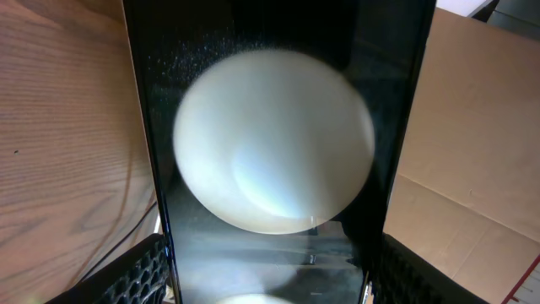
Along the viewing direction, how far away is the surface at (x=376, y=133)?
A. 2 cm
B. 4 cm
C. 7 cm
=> C.
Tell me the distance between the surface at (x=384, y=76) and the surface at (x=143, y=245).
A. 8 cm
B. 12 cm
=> A.
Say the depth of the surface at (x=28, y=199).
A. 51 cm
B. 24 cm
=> B.
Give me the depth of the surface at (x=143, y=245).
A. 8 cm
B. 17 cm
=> A.
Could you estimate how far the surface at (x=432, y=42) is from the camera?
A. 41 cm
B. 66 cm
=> B.
